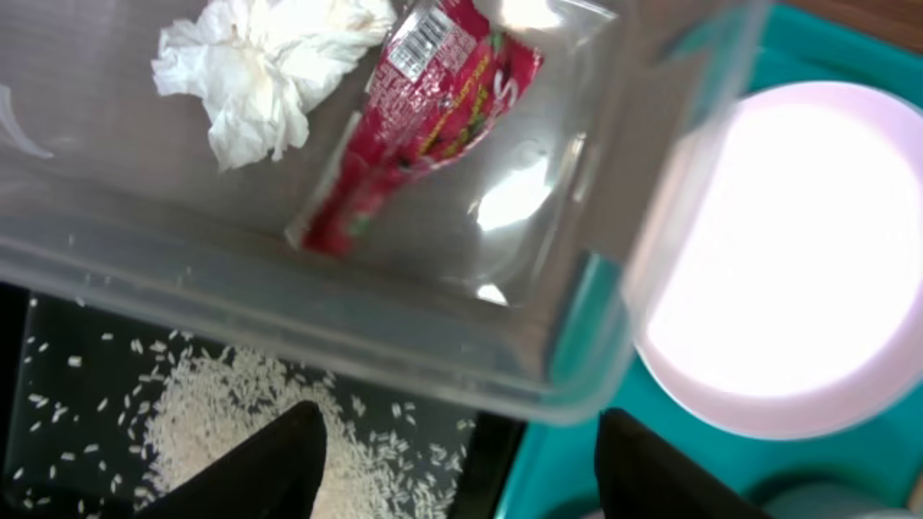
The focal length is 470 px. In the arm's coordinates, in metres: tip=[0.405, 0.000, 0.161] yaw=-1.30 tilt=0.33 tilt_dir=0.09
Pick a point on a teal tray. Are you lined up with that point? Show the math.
Teal tray: at (812, 49)
Spot straight below the gripper: (443, 283)
Error right in the picture ≈ 0.188 m
Error up in the picture ≈ 0.123 m
Picture right, in the arm's axes = (cos(yaw), sin(yaw)) = (cos(-1.30), sin(-1.30)) = (0.267, -0.964)
Picture up, in the arm's axes = (-sin(yaw), cos(yaw)) = (0.964, 0.267)
Move = error right · picture right + error up · picture up = 0.188 · (0.267, -0.964) + 0.123 · (0.964, 0.267) = (0.169, -0.148) m
Goal = tip + move = (0.405, 0.000) + (0.169, -0.148) = (0.574, -0.148) m
Distance to move = √(0.169² + (-0.148)²) = 0.225 m
Lined up (within 0.02 m)? 0.225 ≥ 0.02, so no
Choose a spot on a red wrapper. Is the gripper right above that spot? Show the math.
Red wrapper: at (456, 71)
Spot straight below the gripper: (443, 283)
Error right in the picture ≈ 0.005 m
Error up in the picture ≈ 0.099 m
Picture right, in the arm's axes = (cos(yaw), sin(yaw)) = (cos(-1.30), sin(-1.30)) = (0.267, -0.964)
Picture up, in the arm's axes = (-sin(yaw), cos(yaw)) = (0.964, 0.267)
Move = error right · picture right + error up · picture up = 0.005 · (0.267, -0.964) + 0.099 · (0.964, 0.267) = (0.097, 0.022) m
Goal = tip + move = (0.405, 0.000) + (0.097, 0.022) = (0.502, 0.022) m
Distance to move = √(0.097² + 0.022²) = 0.099 m
Lined up (within 0.02 m)? 0.099 ≥ 0.02, so no
